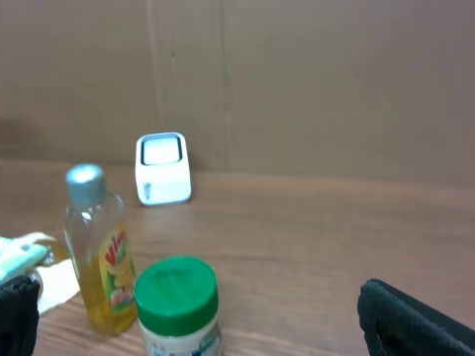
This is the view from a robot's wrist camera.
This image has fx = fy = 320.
i need the depth for the bottle at (95, 223)

approximately 0.273 m

How wide do my fingers need to spread to hold the bottle at (95, 223)?

approximately 0.049 m

